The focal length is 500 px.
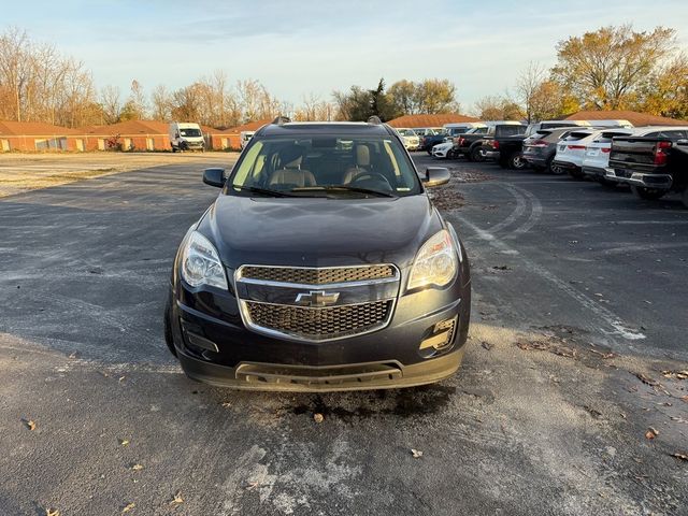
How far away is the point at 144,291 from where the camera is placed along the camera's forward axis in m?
5.50

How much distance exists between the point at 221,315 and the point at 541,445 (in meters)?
1.91

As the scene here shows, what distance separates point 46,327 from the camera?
452 cm

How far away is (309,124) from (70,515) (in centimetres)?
404

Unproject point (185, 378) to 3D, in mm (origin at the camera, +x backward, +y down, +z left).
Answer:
(-3531, 847, 1111)

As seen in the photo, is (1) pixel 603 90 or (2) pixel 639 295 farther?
(1) pixel 603 90

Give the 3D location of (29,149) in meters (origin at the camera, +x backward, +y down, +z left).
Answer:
(-56.59, -12.13, 35.31)

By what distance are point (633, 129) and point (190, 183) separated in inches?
572

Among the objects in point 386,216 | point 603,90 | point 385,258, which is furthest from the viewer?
point 603,90

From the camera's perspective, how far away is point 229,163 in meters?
30.2

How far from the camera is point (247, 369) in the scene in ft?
9.17

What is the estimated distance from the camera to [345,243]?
2.90m

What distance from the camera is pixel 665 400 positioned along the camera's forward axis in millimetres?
3229

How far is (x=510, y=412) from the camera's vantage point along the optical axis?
312 centimetres

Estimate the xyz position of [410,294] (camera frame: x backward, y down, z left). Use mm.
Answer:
(-2809, 201, -368)

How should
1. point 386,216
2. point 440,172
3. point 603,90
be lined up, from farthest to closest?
point 603,90 → point 440,172 → point 386,216

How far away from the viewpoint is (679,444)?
2.76m

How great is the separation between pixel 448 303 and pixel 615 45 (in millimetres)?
72069

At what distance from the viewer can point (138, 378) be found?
3549 mm

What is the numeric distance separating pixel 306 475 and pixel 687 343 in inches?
133

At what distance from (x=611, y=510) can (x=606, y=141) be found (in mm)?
13845

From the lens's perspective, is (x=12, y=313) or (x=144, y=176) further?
(x=144, y=176)
